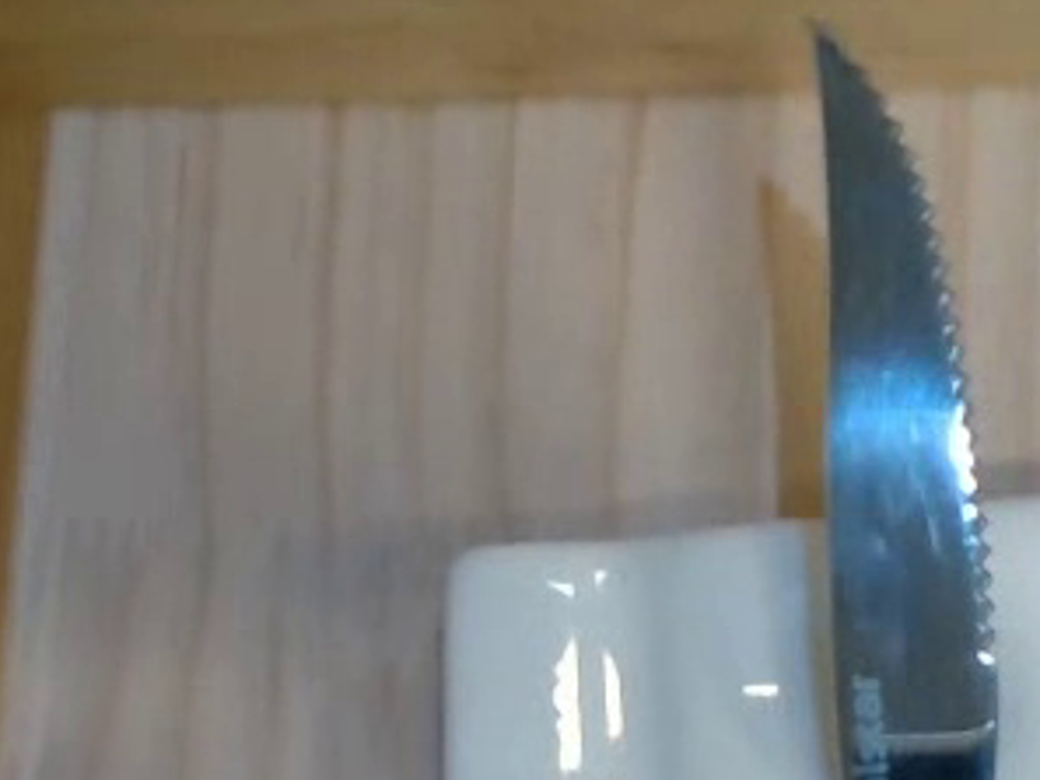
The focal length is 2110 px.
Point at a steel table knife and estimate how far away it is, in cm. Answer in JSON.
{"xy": [908, 578], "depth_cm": 23.5}
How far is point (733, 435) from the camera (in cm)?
26.9
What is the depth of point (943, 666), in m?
0.23
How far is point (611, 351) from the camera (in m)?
0.27
